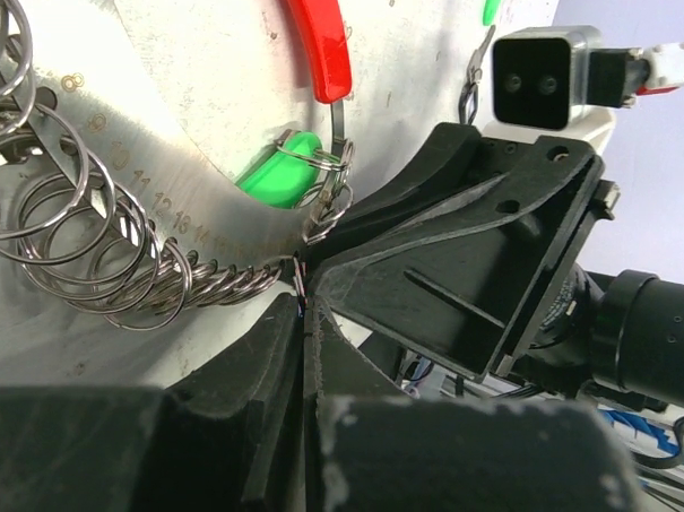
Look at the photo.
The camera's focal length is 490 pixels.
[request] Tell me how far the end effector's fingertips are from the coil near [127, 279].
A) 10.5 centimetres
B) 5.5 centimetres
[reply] B
